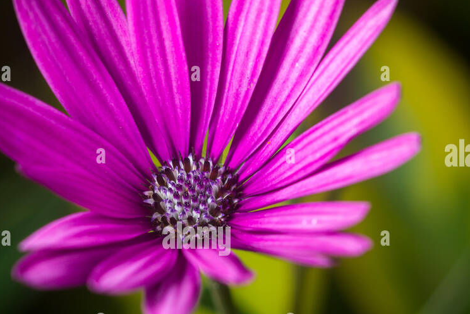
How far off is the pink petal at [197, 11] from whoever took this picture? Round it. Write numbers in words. Sixteen centimetres
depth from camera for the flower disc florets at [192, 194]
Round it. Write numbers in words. Eighteen centimetres
